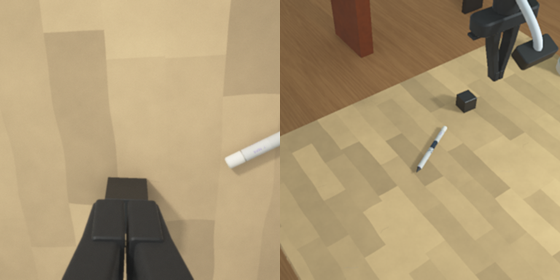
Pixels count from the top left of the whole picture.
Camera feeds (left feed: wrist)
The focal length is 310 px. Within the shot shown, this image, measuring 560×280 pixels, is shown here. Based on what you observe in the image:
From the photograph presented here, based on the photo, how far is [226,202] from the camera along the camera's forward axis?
26.9cm

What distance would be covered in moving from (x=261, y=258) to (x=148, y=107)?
176mm

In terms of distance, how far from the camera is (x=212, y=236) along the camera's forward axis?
0.927 feet

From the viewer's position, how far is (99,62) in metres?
0.22

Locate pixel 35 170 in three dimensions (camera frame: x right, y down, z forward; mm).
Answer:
(-86, 25, 254)

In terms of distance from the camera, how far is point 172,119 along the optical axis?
0.782ft

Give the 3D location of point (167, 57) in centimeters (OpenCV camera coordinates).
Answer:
(1.9, -5.7, 22.0)

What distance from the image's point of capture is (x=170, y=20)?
0.21 metres

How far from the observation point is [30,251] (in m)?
0.29

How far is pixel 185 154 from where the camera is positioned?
0.822 ft

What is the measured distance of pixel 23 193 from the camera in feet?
0.86

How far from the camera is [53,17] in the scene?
208 millimetres

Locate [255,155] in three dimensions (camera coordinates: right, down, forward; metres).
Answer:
(0.086, 0.012, 0.241)
